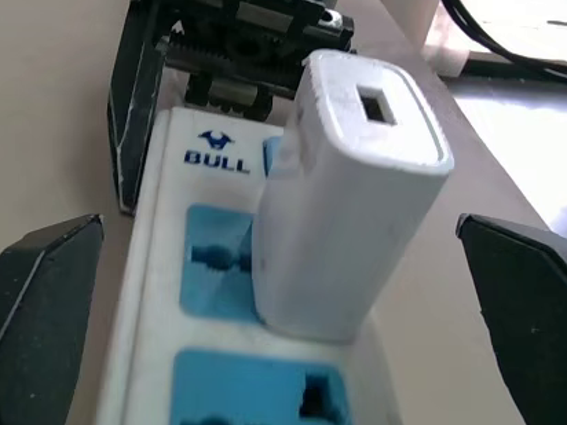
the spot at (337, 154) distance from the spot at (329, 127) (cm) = 0.6
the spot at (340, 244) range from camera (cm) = 9.8
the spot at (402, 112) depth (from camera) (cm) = 10.2
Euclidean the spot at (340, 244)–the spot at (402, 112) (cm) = 2.7
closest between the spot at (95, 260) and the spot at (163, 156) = spot at (95, 260)
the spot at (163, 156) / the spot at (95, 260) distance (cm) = 4.7
